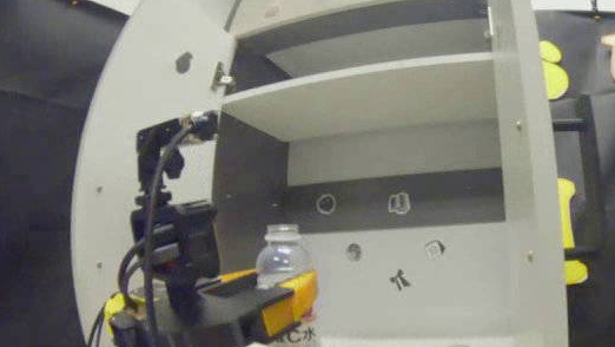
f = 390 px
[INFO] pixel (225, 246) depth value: 67.1 cm
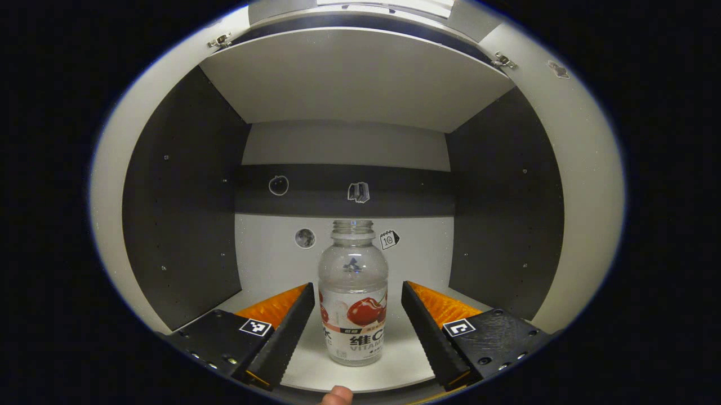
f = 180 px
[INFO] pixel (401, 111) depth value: 28.9 cm
